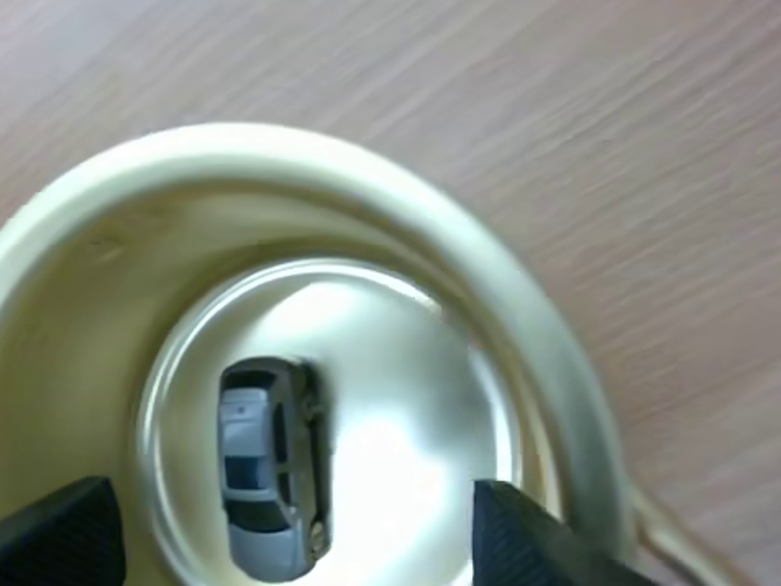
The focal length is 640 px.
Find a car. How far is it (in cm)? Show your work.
Pixel: (269, 468)
Edge pixels: (266, 358), (276, 581)
Span in pixels = √((276 − 266)² + (581 − 358)²) = 223 px
True span ≈ 6.4 cm
Distance from the camera = focal length × true span ÷ span in pixels = 640 × 6.4 ÷ 223 = 18.4 cm
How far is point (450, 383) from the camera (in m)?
0.18
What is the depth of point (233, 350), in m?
0.20
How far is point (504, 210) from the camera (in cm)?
17.7
